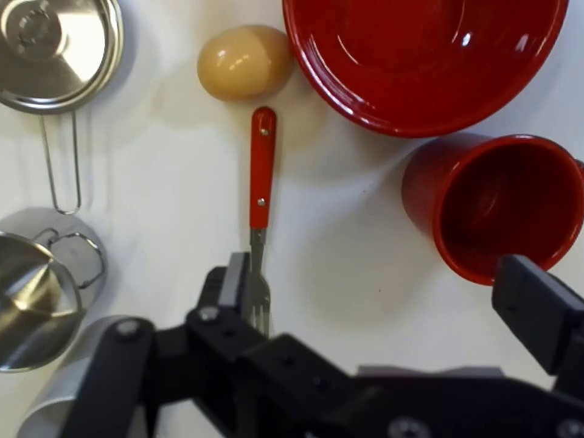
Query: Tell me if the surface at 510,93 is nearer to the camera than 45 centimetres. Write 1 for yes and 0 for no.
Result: 1
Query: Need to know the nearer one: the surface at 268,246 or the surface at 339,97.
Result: the surface at 339,97
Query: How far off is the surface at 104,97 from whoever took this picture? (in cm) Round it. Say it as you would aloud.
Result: thirty-one centimetres
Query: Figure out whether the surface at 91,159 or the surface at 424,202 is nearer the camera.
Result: the surface at 424,202
